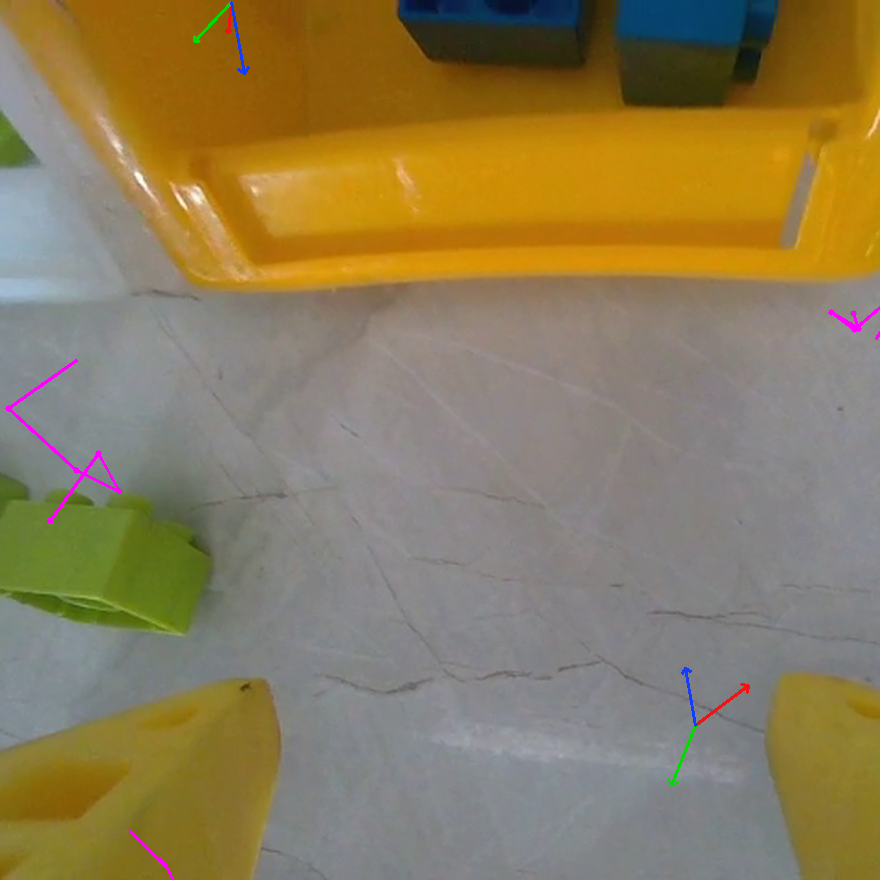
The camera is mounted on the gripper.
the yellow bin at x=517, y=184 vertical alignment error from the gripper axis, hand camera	2.3 in up
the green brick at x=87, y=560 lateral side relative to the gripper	left
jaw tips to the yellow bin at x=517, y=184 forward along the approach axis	1.9 in
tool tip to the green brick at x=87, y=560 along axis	2.0 in
